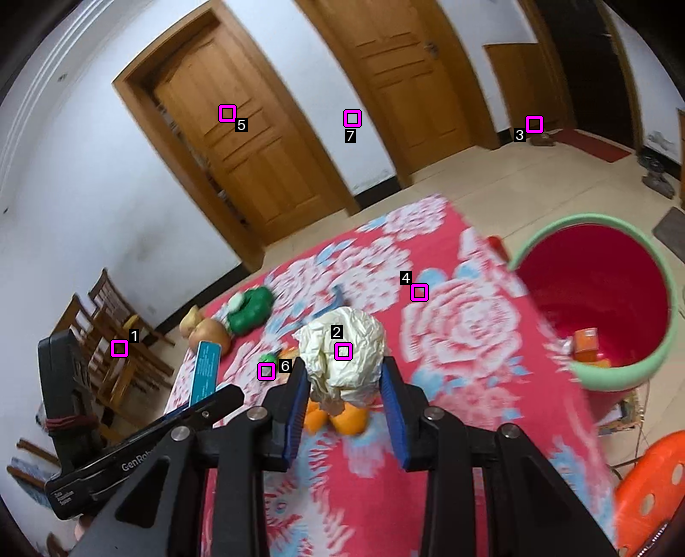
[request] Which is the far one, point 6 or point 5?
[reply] point 5
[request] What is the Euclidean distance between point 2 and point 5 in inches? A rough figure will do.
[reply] 83
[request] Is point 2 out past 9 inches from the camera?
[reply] no
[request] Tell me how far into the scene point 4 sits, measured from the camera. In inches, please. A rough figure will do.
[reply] 11
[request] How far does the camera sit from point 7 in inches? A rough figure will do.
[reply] 57
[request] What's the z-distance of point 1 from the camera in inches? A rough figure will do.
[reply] 46
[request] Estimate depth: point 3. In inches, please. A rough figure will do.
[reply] 58
